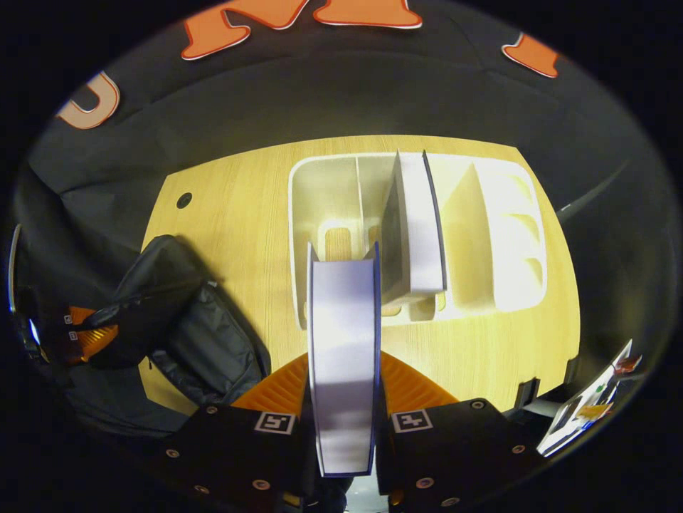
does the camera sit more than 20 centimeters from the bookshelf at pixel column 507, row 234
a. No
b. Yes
b
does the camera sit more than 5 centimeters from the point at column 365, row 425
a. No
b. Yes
b
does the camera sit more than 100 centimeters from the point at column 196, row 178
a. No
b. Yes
a
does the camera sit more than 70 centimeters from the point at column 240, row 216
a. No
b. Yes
a
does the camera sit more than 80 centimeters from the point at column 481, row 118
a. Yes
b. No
b
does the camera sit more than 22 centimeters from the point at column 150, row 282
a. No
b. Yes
b
